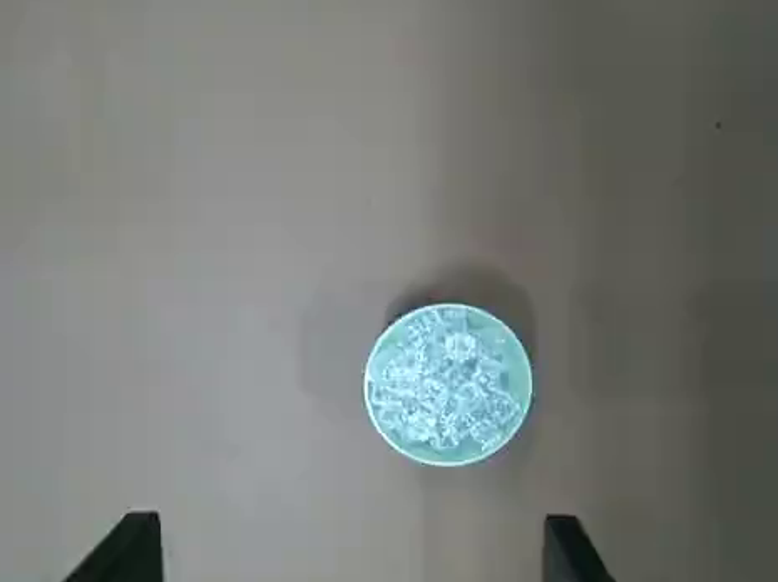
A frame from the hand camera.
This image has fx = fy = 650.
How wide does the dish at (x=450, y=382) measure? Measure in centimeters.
13.8
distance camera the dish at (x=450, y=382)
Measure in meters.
0.533
